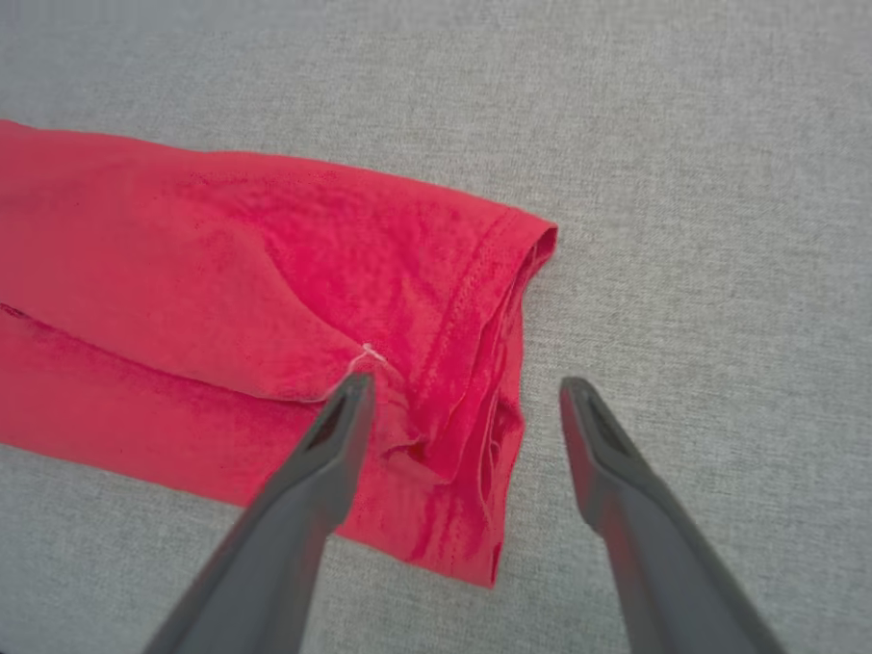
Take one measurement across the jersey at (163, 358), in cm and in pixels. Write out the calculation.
True size ≈ 13.4 cm
Edges: (133, 477), (216, 151)
Size in the image = √((216 - 133)² + (477 - 151)²) = 336 px
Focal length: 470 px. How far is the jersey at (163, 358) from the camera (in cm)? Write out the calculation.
Depth = focal length × true size / size in the image = 470 × 13.4 / 336 = 18.7 cm
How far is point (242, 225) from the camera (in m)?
0.181
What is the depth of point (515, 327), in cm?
16.3
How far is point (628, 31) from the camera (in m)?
0.206
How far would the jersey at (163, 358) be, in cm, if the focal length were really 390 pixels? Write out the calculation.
Depth = focal length × true size / size in the image = 390 × 13.4 / 336 = 15.6 cm
